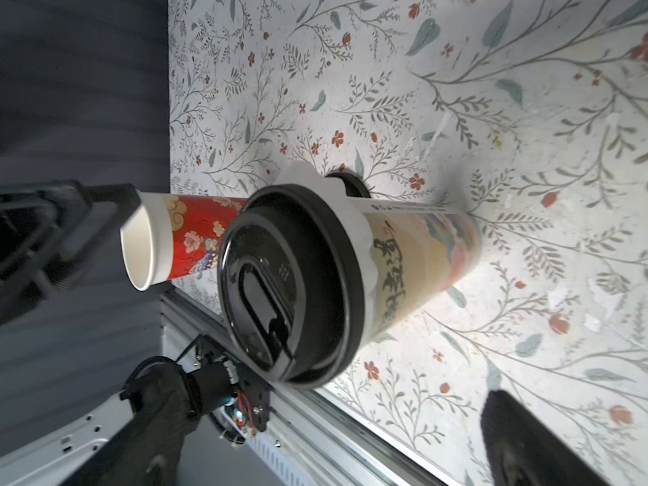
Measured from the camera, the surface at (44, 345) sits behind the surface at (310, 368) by 493 millimetres.
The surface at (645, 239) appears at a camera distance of 190 millimetres.
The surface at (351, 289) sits 129 millimetres from the camera.
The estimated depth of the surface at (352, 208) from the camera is 145 millimetres.
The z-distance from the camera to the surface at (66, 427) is 444 millimetres.
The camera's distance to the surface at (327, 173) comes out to 368 millimetres.
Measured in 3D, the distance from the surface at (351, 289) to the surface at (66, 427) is 495 millimetres.
